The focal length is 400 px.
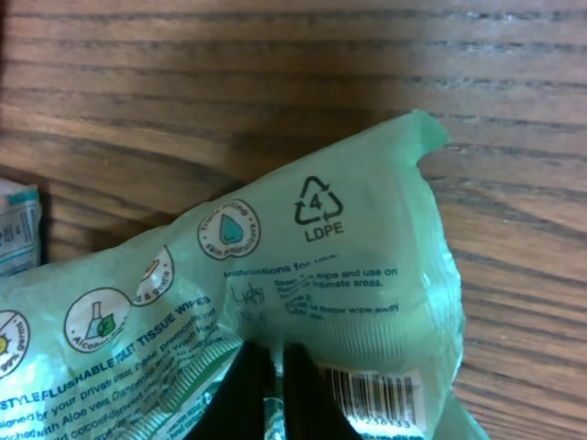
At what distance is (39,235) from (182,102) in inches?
2.27

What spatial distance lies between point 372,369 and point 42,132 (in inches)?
3.95

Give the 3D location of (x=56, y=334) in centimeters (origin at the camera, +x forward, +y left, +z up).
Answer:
(8.1, 4.9, -2.4)

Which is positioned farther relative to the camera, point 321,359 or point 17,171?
point 17,171

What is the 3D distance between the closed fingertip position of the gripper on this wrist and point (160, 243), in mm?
42

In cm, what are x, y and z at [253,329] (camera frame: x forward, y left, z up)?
(8.7, 0.9, -2.4)

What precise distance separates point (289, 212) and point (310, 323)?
2.4 cm

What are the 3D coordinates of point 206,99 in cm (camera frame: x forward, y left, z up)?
(9.4, 2.1, 2.9)

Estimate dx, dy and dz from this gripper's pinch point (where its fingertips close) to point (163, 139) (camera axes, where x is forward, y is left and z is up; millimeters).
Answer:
(3, 30, 54)

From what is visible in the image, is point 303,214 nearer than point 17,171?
Yes

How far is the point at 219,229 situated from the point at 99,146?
4.3 cm

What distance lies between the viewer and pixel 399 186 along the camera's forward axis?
3.01 inches

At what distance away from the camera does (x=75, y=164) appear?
0.104m

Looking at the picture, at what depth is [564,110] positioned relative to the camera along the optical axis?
0.084m

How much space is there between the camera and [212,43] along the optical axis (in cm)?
9.0

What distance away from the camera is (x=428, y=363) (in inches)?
3.12

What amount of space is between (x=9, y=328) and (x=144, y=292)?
2.7 cm

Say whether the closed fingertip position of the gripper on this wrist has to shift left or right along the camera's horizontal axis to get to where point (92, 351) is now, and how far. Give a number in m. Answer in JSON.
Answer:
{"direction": "left", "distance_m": 0.040}

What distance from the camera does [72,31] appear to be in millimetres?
93

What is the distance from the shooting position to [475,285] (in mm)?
98

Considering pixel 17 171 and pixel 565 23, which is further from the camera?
pixel 17 171

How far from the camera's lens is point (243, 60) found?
0.090 meters

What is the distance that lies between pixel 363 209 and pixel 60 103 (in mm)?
81

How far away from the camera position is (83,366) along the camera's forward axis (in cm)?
8.2
